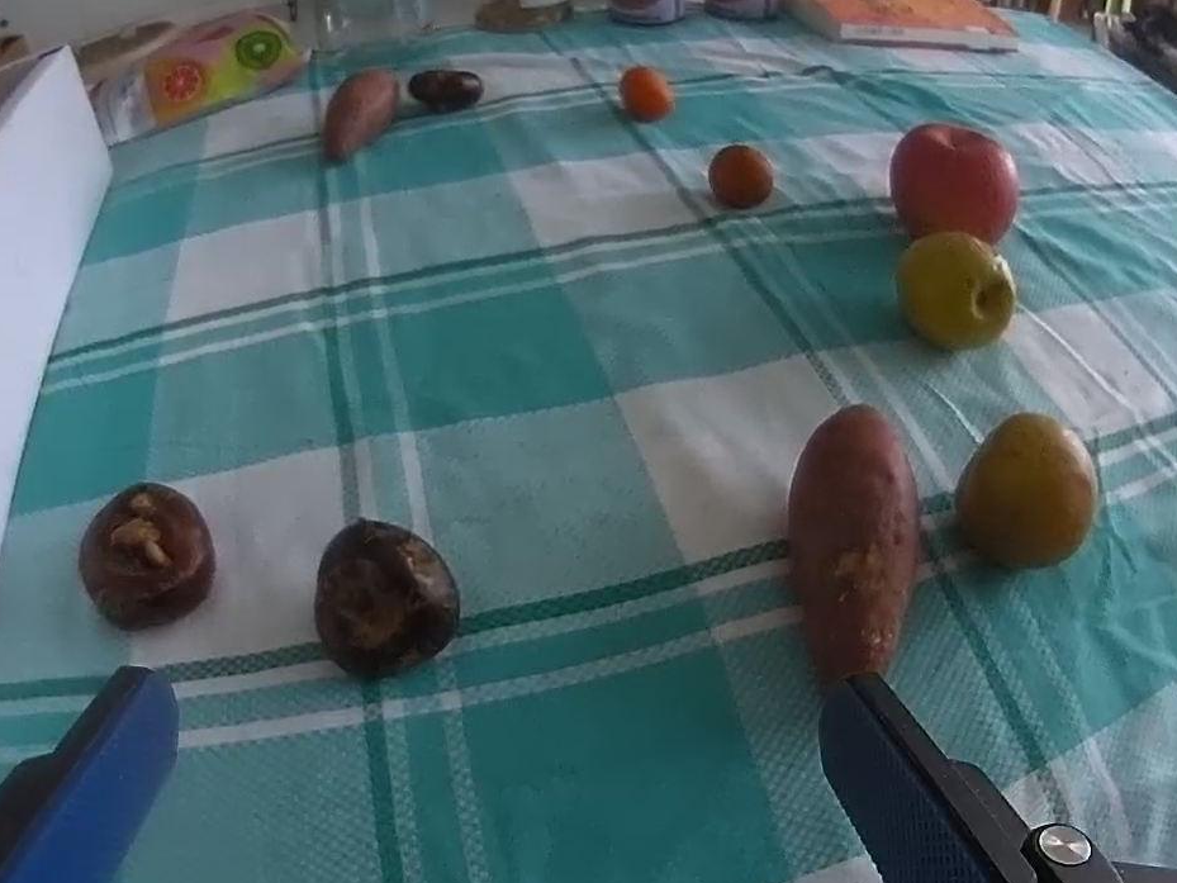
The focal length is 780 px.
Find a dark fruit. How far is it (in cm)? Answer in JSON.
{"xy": [387, 599], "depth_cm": 20.7}
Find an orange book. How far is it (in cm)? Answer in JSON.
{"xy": [852, 5], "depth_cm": 51.7}
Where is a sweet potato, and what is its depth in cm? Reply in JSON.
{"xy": [852, 520], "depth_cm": 19.7}
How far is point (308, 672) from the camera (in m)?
0.22
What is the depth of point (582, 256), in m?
0.34
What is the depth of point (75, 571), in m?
0.25
